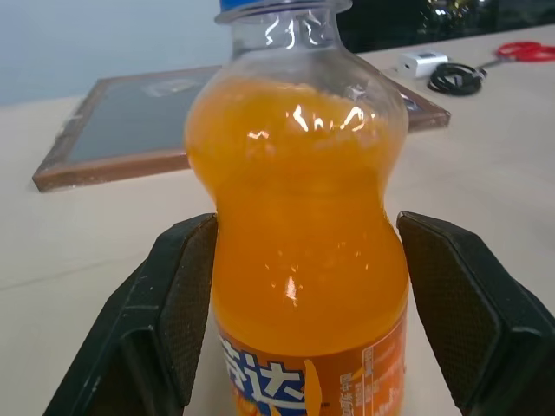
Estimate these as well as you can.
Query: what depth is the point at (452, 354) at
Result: Approximately 2.9 in.
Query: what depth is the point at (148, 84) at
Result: Approximately 17.7 in.
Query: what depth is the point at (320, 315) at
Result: Approximately 3.3 in.
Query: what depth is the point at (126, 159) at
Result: Approximately 10.8 in.
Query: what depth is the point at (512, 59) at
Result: Approximately 19.9 in.
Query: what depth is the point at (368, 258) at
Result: Approximately 3.4 in.
